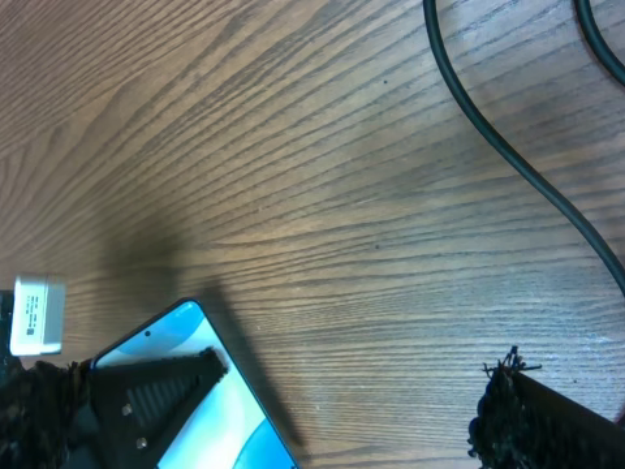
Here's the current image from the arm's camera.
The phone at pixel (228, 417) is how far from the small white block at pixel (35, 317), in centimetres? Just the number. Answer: 13.6
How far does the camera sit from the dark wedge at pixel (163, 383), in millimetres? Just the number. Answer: 237
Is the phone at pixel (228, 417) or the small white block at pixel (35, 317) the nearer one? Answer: small white block
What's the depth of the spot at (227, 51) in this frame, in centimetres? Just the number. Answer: 23.6
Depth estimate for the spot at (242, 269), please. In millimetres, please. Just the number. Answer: 285
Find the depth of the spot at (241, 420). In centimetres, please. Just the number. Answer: 27.8
